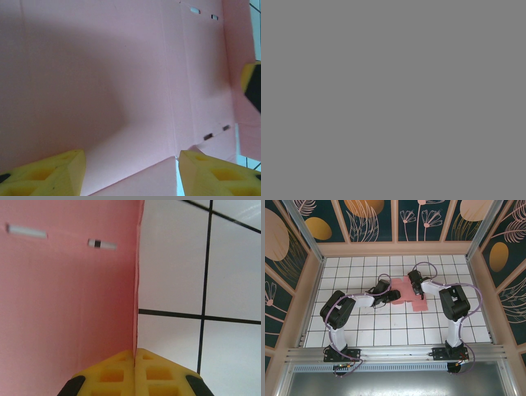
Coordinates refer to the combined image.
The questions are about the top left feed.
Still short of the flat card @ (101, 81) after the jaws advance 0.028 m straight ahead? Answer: yep
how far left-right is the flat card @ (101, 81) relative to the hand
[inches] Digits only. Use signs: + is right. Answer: -1
